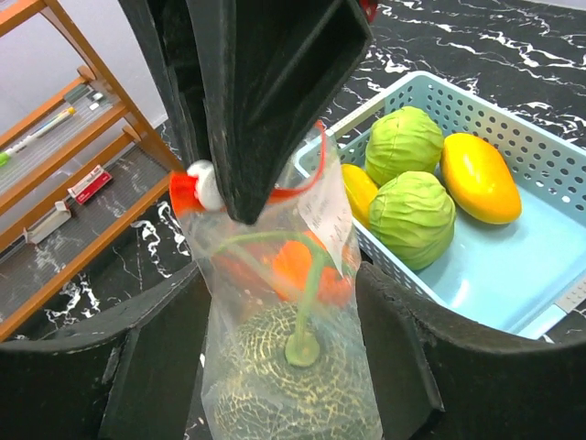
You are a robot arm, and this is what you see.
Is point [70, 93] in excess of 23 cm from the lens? Yes.
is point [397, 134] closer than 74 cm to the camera Yes.
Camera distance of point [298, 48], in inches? Approximately 4.2 in.
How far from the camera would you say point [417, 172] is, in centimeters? Approximately 36.3 cm.
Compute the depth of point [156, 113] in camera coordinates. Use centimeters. Approximately 68.5 cm.
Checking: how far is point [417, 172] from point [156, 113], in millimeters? Approximately 525 mm.
